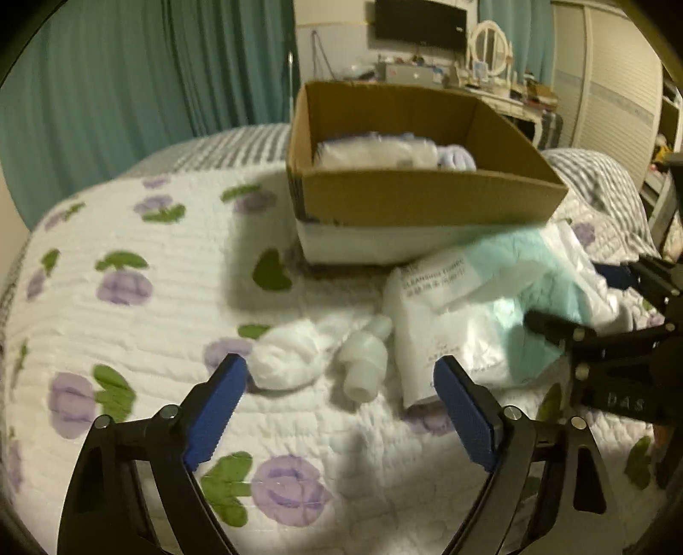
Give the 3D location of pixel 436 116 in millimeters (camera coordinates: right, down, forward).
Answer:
(119, -209, 258)

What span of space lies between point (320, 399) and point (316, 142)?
0.273 m

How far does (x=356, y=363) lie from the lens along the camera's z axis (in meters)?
0.160

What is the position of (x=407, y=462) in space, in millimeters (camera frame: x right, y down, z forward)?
(42, 108, 132)

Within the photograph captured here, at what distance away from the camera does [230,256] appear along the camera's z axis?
0.725 feet

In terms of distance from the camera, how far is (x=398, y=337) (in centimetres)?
17.6

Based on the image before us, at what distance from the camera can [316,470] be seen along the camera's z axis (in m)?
0.127

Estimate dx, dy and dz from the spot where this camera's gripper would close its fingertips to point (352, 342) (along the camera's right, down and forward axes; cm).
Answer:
(0.9, 0.2, 4.0)

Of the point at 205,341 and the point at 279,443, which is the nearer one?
the point at 279,443

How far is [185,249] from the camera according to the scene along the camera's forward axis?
0.207 m

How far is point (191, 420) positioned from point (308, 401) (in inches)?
3.99

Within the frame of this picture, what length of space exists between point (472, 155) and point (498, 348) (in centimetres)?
26.5

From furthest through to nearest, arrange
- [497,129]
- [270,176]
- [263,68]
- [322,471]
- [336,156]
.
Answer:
[263,68] → [270,176] → [497,129] → [336,156] → [322,471]

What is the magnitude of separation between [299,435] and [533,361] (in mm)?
149

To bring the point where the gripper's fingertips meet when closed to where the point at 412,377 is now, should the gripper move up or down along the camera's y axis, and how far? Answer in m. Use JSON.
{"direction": "down", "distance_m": 0.021}

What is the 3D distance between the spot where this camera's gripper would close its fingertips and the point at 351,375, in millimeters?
31

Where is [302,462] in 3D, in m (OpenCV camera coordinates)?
(-0.021, 0.104, 0.129)

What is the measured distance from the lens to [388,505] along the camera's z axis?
0.113 m

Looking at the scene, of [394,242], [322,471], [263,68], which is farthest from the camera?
[263,68]

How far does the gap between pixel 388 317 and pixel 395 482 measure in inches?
4.56

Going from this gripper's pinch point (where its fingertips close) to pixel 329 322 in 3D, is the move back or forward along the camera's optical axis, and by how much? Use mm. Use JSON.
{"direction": "forward", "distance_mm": 41}

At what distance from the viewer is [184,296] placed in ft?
0.588

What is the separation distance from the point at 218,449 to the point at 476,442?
13.3 cm

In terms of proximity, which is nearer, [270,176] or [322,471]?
[322,471]

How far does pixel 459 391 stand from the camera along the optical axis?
0.083m

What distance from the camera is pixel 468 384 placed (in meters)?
0.083
